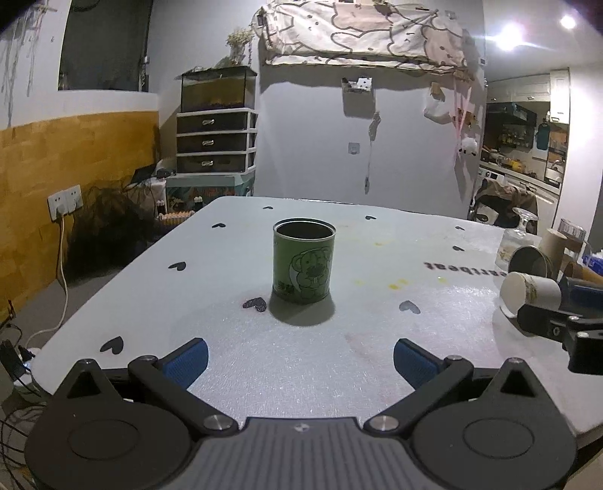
What's the camera's distance to the spot at pixel [112, 79]? Answer: About 31.8 in
Distance from the spot at pixel [414, 113] to the spot at pixel [112, 79]? Answer: About 55.3 in
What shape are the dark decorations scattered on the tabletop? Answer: They are heart-shaped.
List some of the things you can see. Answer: Green container, pale table, drawers, wall socket, cables, patterned cloth, kitchen cabinets
Between the spot at pixel [213, 347] and the spot at pixel [461, 179], which is at greater depth? Answer: The spot at pixel [461, 179]
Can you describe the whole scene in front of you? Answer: A green cylindrical container stands on a pale table decorated with dark hearts, with my black gripper and its blue pads in the foreground. More containers are gathered at the right side of the table. Behind it are a set of drawers, a patterned cloth high on the wall and an opening into a kitchen.
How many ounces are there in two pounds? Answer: 32 ounces
Does the spot at pixel [184, 185] lie beyond 96 in of the camera? Answer: No
